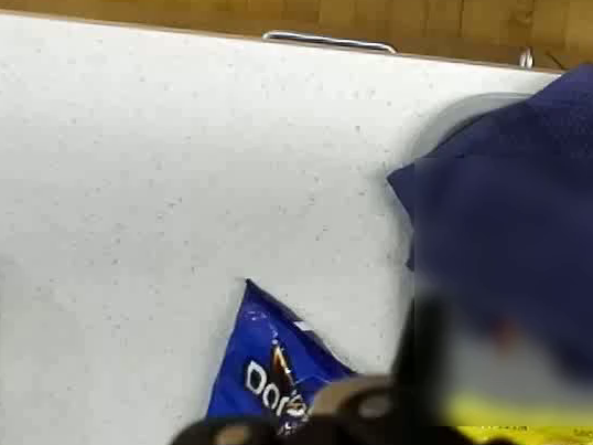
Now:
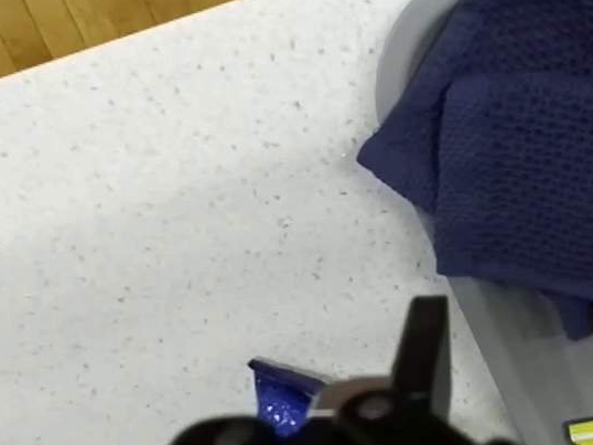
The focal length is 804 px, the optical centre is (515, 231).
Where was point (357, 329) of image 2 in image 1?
[328, 284]
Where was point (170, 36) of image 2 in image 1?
[296, 55]
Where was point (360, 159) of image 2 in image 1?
[389, 179]
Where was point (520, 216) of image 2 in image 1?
[475, 249]
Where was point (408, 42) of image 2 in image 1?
[449, 122]
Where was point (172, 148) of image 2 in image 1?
[262, 122]
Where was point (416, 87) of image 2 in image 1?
[442, 149]
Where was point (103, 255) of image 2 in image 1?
[175, 171]
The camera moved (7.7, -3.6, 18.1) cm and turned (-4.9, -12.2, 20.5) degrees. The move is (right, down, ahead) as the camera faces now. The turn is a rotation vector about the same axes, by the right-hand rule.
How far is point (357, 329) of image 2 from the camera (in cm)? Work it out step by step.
Match in image 1: (328, 284)
Lens distortion: small
With the camera's turn undone = (328, 284) rotated by (4.9, 12.2, -20.5) degrees = (517, 246)
Parallax in x = 517 - 357 = 160 px
Pixels from centre = 517 - 515 = 2 px
Depth = (focal length * move right - pixels from centre * move ahead) / parallax = (804 * 7.7 - 2 * 18.1) / 160 = (6190.8 - 36.2) / 160 = 6154.6 / 160 = 38.5 cm
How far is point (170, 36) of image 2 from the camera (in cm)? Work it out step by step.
Match in image 1: (296, 55)
Lens distortion: small
With the camera's turn undone = (296, 55) rotated by (4.9, 12.2, -20.5) degrees = (409, 48)
Parallax in x = 409 - 170 = 239 px
Pixels from centre = 409 - 515 = -106 px
Depth = (focal length * move right - pixels from centre * move ahead) / parallax = (804 * 7.7 - (-106) * 18.1) / 239 = (6190.8 - (-1918.6)) / 239 = 8109.4 / 239 = 33.9 cm
